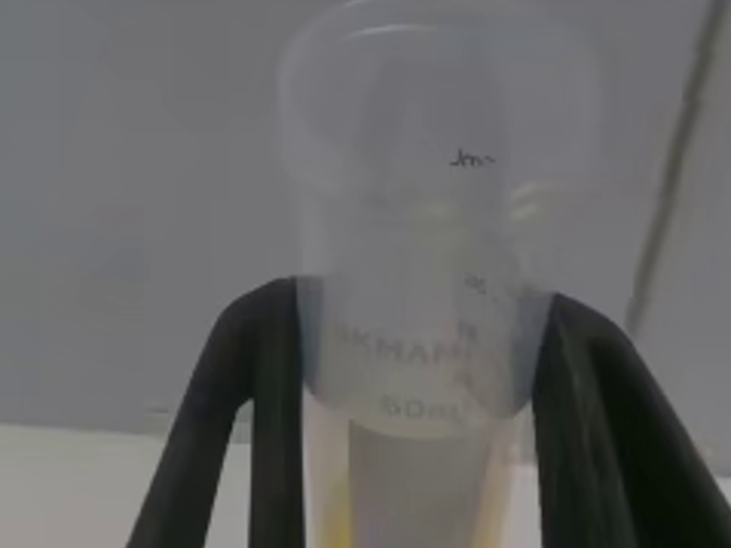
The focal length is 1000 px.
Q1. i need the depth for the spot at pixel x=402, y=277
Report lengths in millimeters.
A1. 109

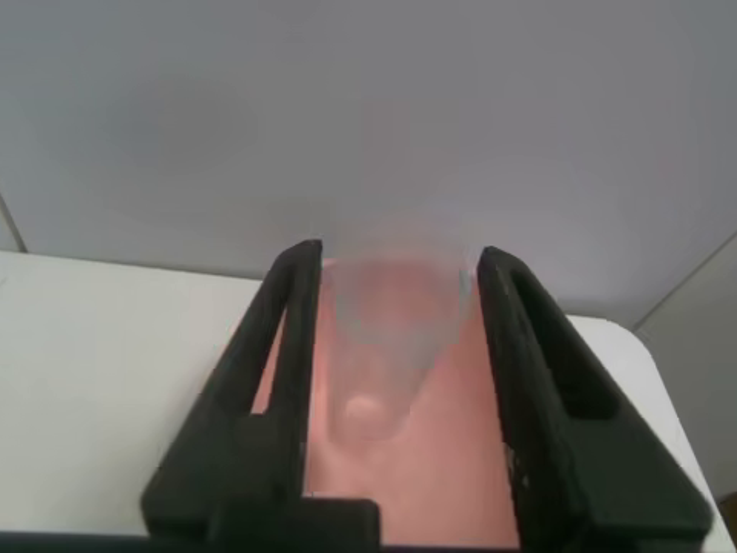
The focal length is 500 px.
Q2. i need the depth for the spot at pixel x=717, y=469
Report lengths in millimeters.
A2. 579

